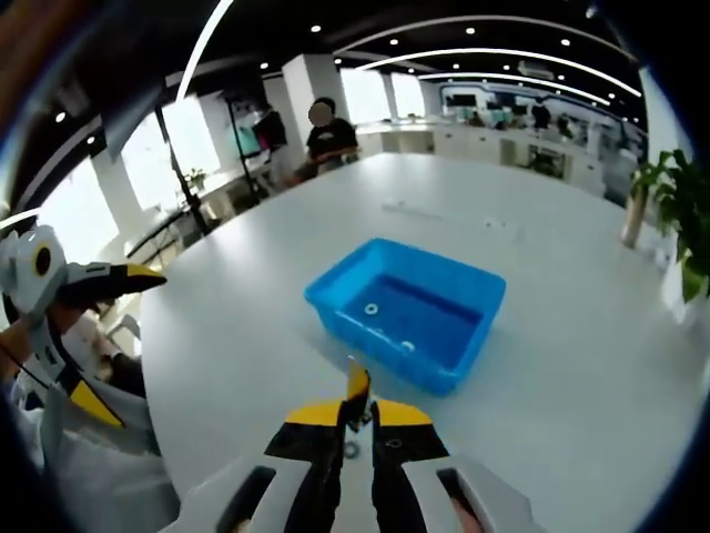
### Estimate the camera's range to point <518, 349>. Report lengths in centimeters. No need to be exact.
19

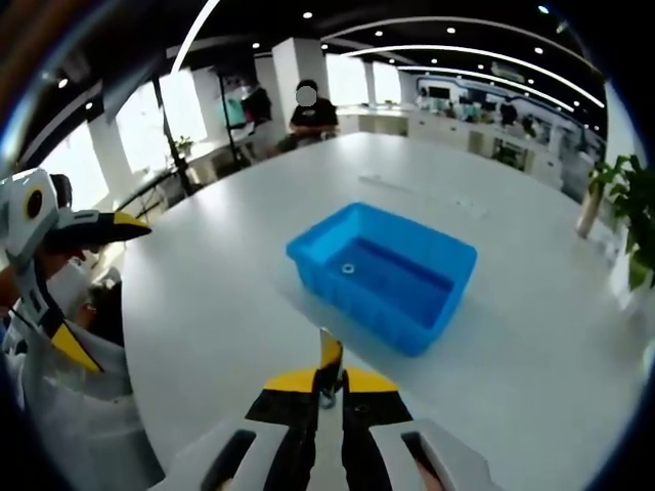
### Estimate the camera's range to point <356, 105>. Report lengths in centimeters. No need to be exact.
377

